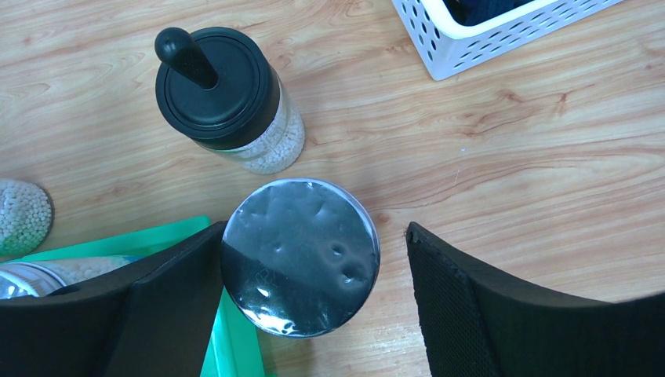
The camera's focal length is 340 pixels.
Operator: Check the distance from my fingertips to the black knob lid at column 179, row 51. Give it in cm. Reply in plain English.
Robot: I'd put it at 9.4 cm.
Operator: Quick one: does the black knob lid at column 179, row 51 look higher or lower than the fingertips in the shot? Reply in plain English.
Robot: In the shot, the black knob lid at column 179, row 51 appears higher than the fingertips.
